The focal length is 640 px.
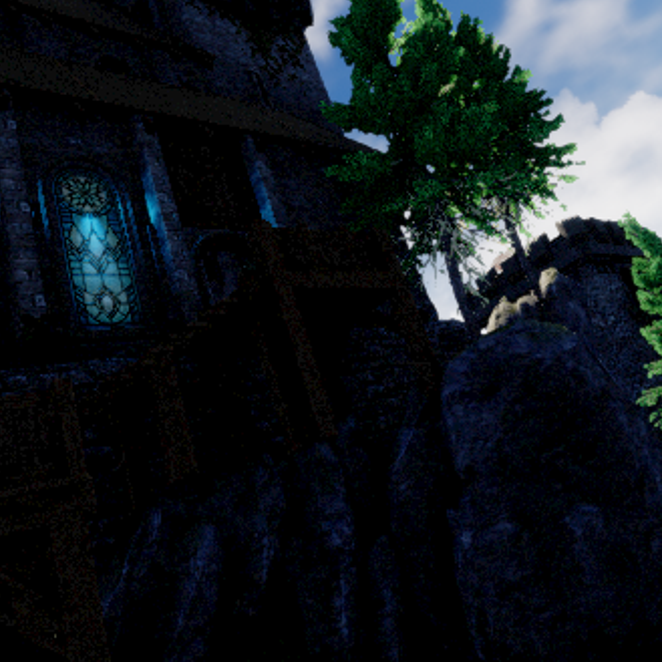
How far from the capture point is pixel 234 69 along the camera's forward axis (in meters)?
23.3

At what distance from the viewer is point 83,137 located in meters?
14.4

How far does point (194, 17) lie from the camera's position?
2327 cm

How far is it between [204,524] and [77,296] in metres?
5.27

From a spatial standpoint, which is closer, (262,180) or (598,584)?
(598,584)

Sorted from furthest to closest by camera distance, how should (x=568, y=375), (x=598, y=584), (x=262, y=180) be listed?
(x=262, y=180), (x=568, y=375), (x=598, y=584)

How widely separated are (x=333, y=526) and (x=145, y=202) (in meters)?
8.09

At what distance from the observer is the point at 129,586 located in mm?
9412

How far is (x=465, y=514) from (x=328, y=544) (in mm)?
2453

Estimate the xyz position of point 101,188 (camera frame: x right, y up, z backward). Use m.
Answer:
(-4.89, 3.14, -14.16)

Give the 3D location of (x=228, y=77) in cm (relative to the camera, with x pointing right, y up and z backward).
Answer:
(-367, 924, -2289)

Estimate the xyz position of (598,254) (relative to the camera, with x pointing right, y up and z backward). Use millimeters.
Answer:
(18316, 5264, -42054)

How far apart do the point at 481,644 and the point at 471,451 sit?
3251 mm

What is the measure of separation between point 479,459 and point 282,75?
18702mm

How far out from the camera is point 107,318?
1298cm

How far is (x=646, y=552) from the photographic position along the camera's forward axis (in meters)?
11.4

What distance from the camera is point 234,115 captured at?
59.0ft

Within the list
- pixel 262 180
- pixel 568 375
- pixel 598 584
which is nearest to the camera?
pixel 598 584

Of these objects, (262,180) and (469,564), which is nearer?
(469,564)

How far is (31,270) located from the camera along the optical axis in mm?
11966

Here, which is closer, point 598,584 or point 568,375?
point 598,584

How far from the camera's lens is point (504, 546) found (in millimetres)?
11454

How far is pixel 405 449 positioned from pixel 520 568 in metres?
2.85
